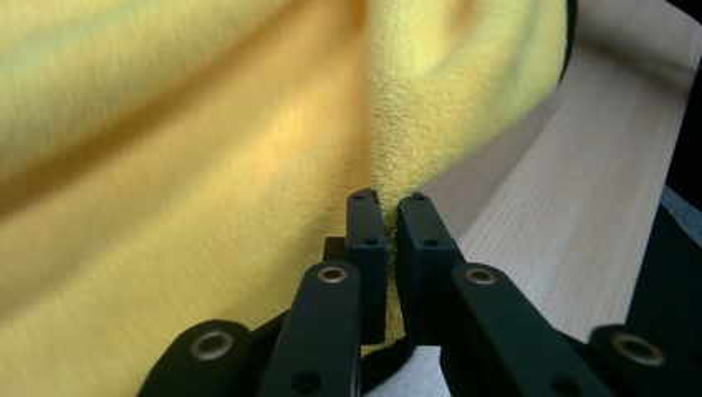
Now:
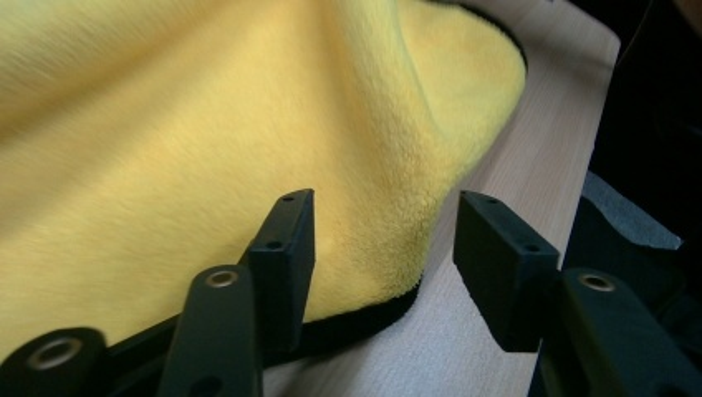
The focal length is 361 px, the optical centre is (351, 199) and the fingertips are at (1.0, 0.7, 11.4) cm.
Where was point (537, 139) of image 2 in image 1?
[609, 140]
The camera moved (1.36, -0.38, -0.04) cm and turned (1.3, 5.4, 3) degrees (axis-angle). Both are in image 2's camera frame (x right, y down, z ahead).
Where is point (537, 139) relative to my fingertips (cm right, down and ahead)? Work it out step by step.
In image 1: (609, 140)
Lens distortion: small
Corrected for the turn = (609, 140) rotated by (-1.3, -5.4, -3) degrees = (557, 140)
Disparity in x = 557 - 537 = 20 px
Pixels from centre = 557 - 351 = 206 px
Depth = (focal length * move right - pixels from centre * move ahead) / disparity = (361 * 1.36 - 206 * (-0.04)) / 20 = (490.96 - (-8.24)) / 20 = 499.2 / 20 = 25.0 cm
Right of the camera = (x - centre x) * depth / focal length = (537 - 351) * 25.0 / 361 = 12.9 cm
Down from the camera = (y - centre y) * depth / focal length = (139 - 199) * 25.0 / 361 = -4.2 cm
From the fingertips = (right, down, depth) - fingertips = (12.9, -4.2, 25.0) - (1.0, 0.7, 11.4) = (11.9, -4.9, 13.6) cm
Between the fingers? no
